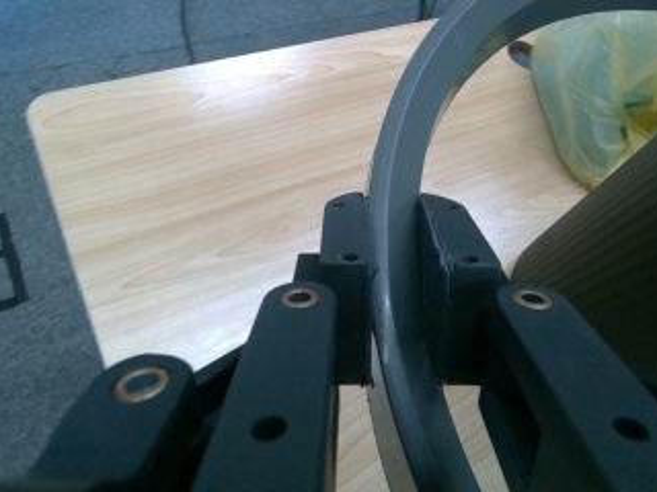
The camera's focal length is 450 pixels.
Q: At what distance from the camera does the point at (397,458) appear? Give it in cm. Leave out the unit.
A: 8.3
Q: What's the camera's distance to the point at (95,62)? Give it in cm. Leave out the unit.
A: 121.3
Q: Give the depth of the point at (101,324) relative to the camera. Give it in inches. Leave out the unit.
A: 13.7
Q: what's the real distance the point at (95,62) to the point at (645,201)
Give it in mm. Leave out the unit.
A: 1330
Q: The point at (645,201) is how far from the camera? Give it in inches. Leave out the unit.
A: 9.9
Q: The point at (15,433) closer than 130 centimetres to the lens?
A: yes
